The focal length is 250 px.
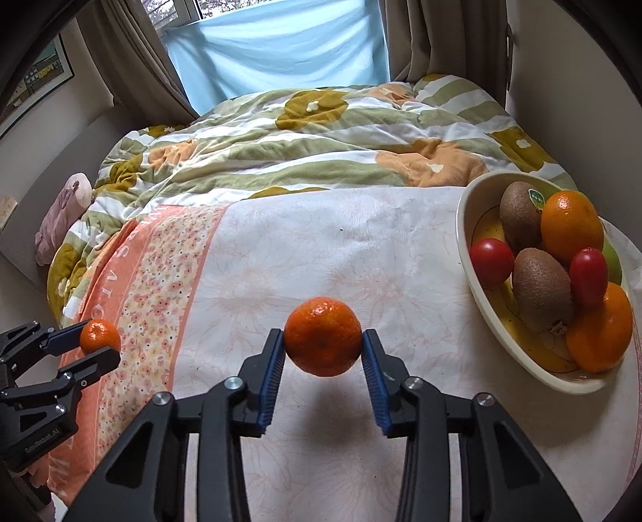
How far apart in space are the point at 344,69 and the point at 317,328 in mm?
1367

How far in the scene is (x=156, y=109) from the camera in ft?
2.994

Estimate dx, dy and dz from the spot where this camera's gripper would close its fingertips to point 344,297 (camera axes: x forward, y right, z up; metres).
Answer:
(0.038, 0.015, 0.021)

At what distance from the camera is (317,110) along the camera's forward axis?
661 mm

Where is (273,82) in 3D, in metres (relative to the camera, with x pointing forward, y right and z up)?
(1.010, -0.263, 1.031)

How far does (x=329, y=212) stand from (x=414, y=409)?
0.178m

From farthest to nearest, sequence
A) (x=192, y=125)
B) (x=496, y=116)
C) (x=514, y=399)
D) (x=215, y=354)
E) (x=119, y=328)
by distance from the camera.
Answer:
(x=192, y=125) → (x=496, y=116) → (x=119, y=328) → (x=215, y=354) → (x=514, y=399)

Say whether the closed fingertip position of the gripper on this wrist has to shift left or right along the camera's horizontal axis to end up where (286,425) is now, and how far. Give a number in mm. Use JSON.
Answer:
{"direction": "left", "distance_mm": 22}

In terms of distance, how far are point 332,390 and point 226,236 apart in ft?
0.547

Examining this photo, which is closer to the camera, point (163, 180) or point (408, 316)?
point (408, 316)

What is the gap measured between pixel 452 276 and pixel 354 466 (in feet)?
0.466

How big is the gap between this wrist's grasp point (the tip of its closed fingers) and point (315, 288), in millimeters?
53

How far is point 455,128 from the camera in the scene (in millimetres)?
515

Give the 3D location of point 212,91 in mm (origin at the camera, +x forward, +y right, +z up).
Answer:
(1031, -634, 1061)

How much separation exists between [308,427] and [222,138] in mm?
892

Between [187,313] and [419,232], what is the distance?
0.202 meters

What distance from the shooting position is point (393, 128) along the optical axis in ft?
1.810

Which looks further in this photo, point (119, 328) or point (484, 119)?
point (484, 119)

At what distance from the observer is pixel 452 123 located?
1.706ft

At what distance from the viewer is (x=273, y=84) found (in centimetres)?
101.9

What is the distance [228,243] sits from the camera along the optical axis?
0.215 meters

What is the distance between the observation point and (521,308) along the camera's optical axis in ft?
0.373

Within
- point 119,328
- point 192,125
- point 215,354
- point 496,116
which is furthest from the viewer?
point 192,125

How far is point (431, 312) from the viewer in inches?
5.89

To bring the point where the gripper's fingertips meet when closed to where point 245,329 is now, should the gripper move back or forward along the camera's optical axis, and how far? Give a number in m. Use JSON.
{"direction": "forward", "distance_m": 0.038}

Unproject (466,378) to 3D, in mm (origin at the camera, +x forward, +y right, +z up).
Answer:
(122, 89, -63)

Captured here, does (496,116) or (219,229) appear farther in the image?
(496,116)
